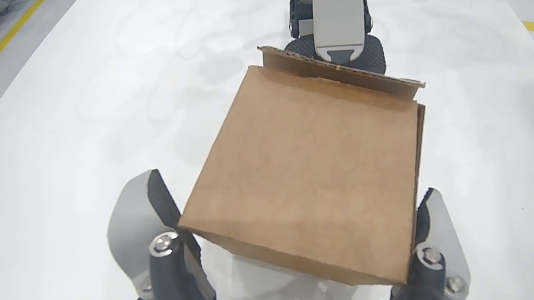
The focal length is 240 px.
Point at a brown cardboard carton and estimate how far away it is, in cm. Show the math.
Position in the image: (312, 179)
Endpoints: (215, 140), (416, 191)
Span in pixels = sqrt((416 - 215)^2 + (191 - 140)^2) = 207 px
True span ≈ 8.5 cm
Distance from the camera = focal length * true span / span in pixels = 240 * 8.5 / 207 = 9.9 cm
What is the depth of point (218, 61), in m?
0.235
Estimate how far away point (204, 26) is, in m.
0.260
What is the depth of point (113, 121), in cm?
19.9
